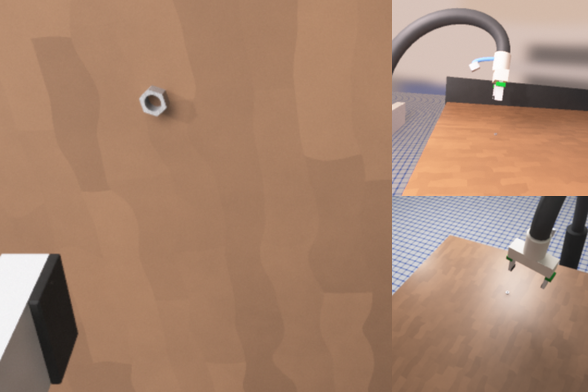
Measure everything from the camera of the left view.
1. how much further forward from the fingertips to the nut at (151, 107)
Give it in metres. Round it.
Approx. 0.12 metres.
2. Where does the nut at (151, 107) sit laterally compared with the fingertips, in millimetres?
Left: 53 millimetres.
